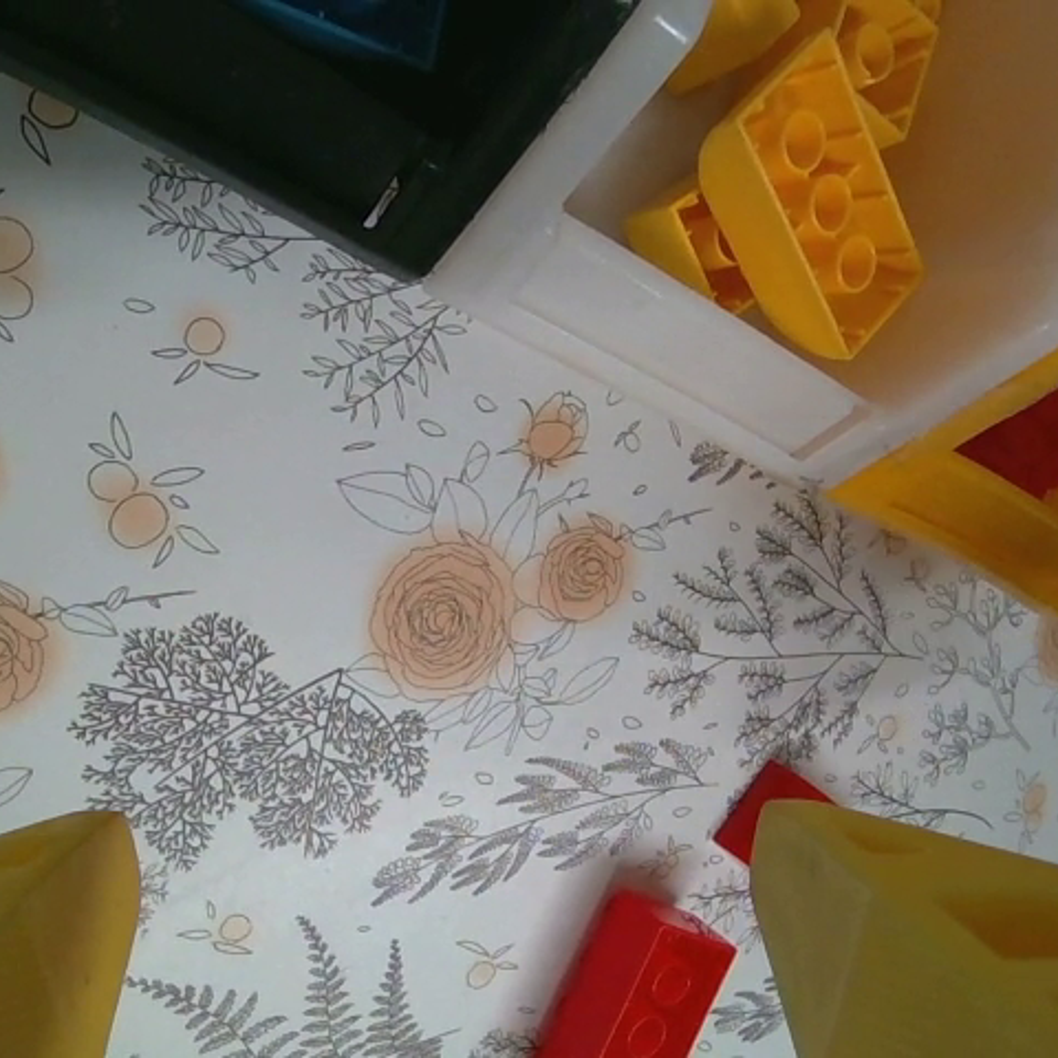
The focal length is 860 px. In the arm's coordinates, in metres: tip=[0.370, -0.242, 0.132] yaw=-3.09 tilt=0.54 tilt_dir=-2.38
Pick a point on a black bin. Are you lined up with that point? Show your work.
Black bin: pixel (267, 100)
Where the gripper would land: (235, 633)
Offset right in the image ≈ 0.001 m
Offset up in the image ≈ 0.102 m
Image right, in the arm's axes = (cos(yaw), sin(yaw)) = (cos(-3.09), sin(-3.09)) = (-0.999, -0.052)
Image up, in the arm's axes = (-sin(yaw), cos(yaw)) = (0.052, -0.999)
Move = offset right × image right + offset up × image up = 0.001 × (-0.999, -0.052) + 0.102 × (0.052, -0.999) = (0.004, -0.102) m
Goal = tip + move = (0.370, -0.242) + (0.004, -0.102) = (0.374, -0.344) m
Distance to move = √(0.004² + (-0.102)²) = 0.102 m
Lined up (within 0.02 m)? 0.102 ≥ 0.02, so no
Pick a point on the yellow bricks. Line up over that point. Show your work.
Yellow bricks: pixel (816, 188)
Where the gripper would land: (235, 633)
Offset right in the image ≈ 0.120 m
Offset up in the image ≈ 0.096 m
Image right, in the arm's axes = (cos(yaw), sin(yaw)) = (cos(-3.09), sin(-3.09)) = (-0.999, -0.052)
Image up, in the arm's axes = (-sin(yaw), cos(yaw)) = (0.052, -0.999)
Move = offset right × image right + offset up × image up = 0.120 × (-0.999, -0.052) + 0.096 × (0.052, -0.999) = (-0.115, -0.102) m
Goal = tip + move = (0.370, -0.242) + (-0.115, -0.102) = (0.255, -0.344) m
Distance to move = √((-0.115)² + (-0.102)²) = 0.154 m
Lined up to begin with (within 0.02 m)? 0.154 ≥ 0.02, so no
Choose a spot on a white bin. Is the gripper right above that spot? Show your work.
White bin: pixel (642, 289)
Where the gripper would land: (235, 633)
Offset right in the image ≈ 0.077 m
Offset up in the image ≈ 0.073 m
Image right, in the arm's axes = (cos(yaw), sin(yaw)) = (cos(-3.09), sin(-3.09)) = (-0.999, -0.052)
Image up, in the arm's axes = (-sin(yaw), cos(yaw)) = (0.052, -0.999)
Move = offset right × image right + offset up × image up = 0.077 × (-0.999, -0.052) + 0.073 × (0.052, -0.999) = (-0.073, -0.077) m
Goal = tip + move = (0.370, -0.242) + (-0.073, -0.077) = (0.297, -0.319) m
Distance to move = √((-0.073)² + (-0.077)²) = 0.106 m
Lined up (within 0.02 m)? 0.106 ≥ 0.02, so no
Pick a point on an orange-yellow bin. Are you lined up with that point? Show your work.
Orange-yellow bin: pixel (995, 519)
Where the gripper would land: (235, 633)
Offset right in the image ≈ 0.201 m
Offset up in the image ≈ 0.019 m
Image right, in the arm's axes = (cos(yaw), sin(yaw)) = (cos(-3.09), sin(-3.09)) = (-0.999, -0.052)
Image up, in the arm's axes = (-sin(yaw), cos(yaw)) = (0.052, -0.999)
Move = offset right × image right + offset up × image up = 0.201 × (-0.999, -0.052) + 0.019 × (0.052, -0.999) = (-0.200, -0.029) m
Goal = tip + move = (0.370, -0.242) + (-0.200, -0.029) = (0.170, -0.271) m
Distance to move = √((-0.200)² + (-0.029)²) = 0.202 m
Lined up (within 0.02 m)? 0.202 ≥ 0.02, so no
